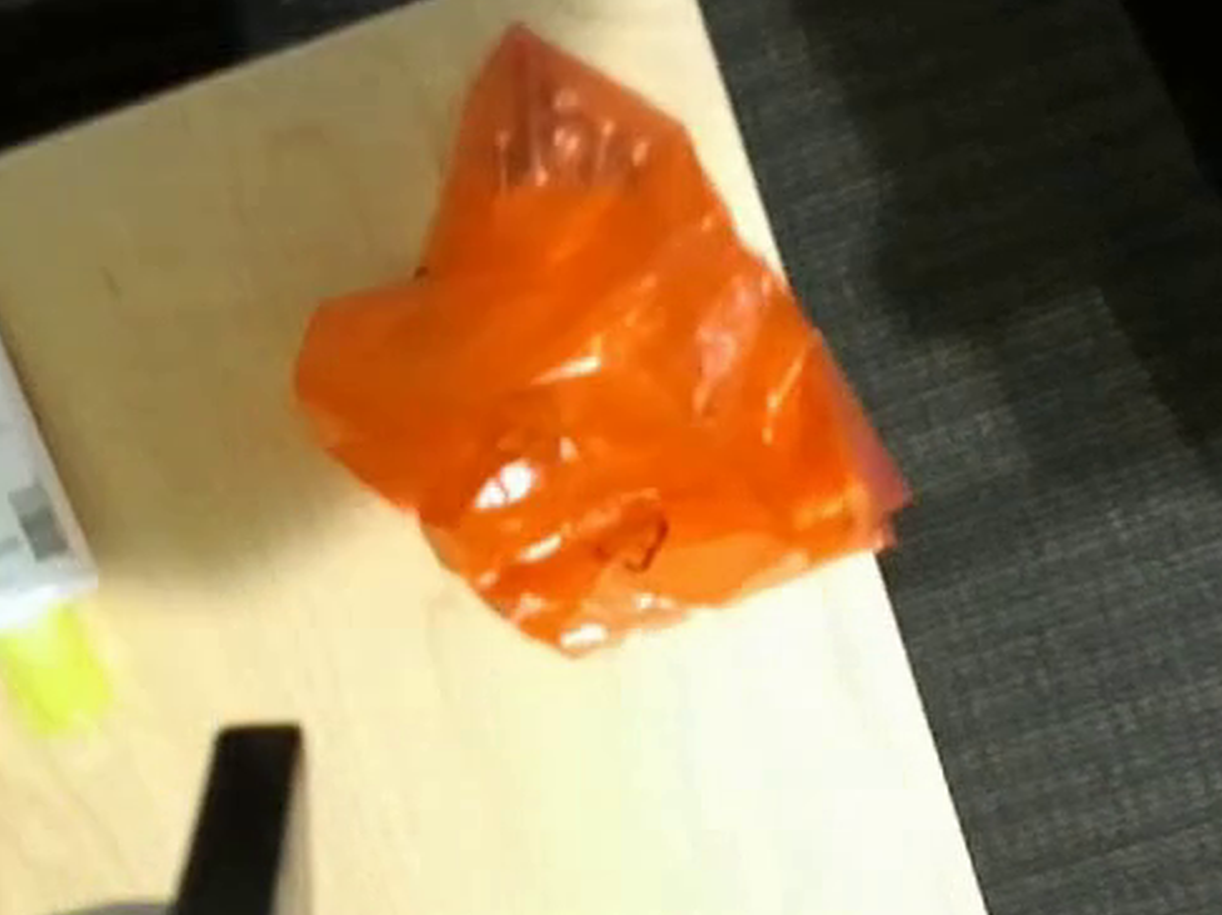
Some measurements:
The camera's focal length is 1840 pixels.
Q: If a grasp were aimed at the exact centre of this view, on which side of the gripper would the yellow cap seen at (54,674) be, left or right?
A: left
Q: Is the yellow cap seen at (54,674) lost if only the right half of the frame is kept?
A: yes
